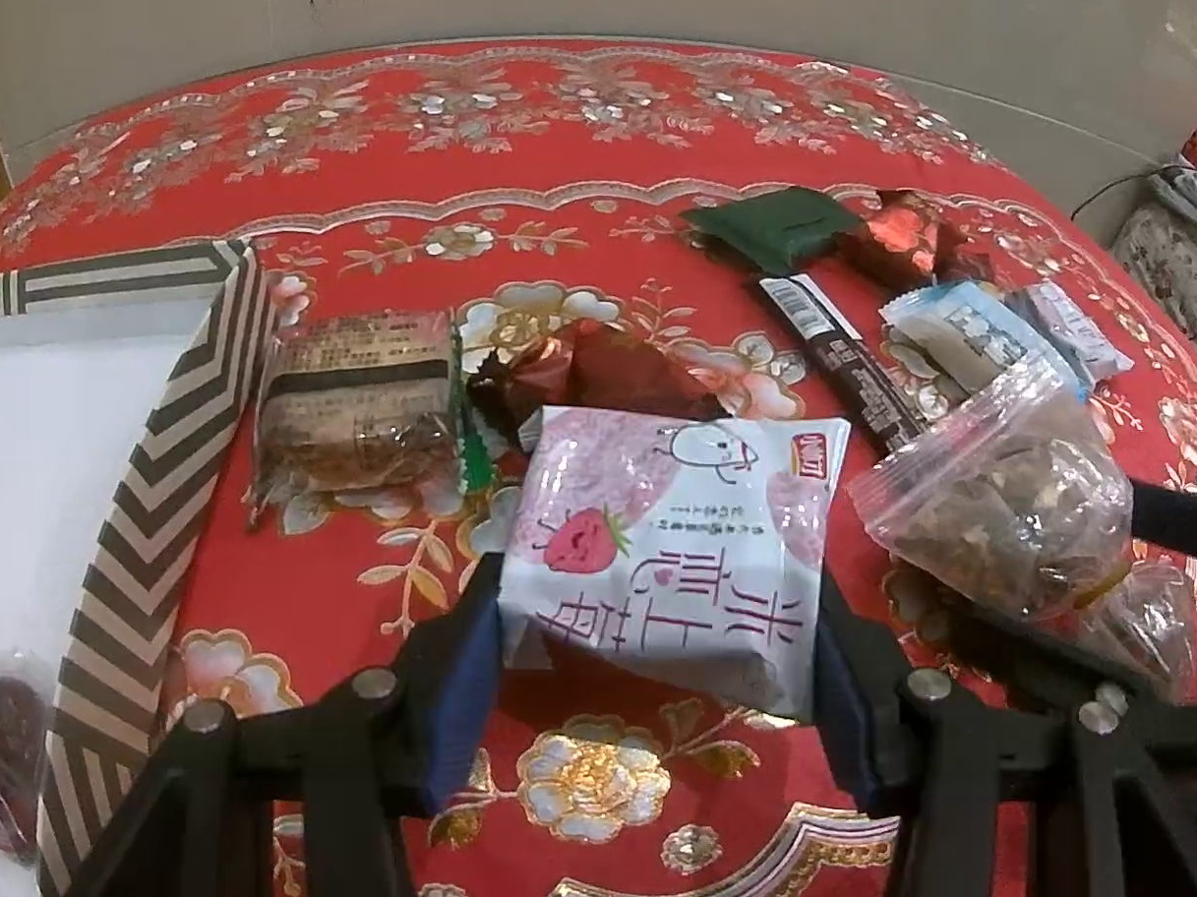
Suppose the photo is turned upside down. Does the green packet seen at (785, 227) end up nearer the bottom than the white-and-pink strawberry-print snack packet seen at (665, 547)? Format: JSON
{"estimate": "yes"}
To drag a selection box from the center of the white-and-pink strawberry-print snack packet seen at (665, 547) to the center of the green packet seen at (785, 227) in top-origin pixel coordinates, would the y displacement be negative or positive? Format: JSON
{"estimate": "negative"}
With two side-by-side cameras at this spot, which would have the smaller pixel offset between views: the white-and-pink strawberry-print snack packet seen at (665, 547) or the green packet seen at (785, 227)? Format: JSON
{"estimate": "the green packet"}
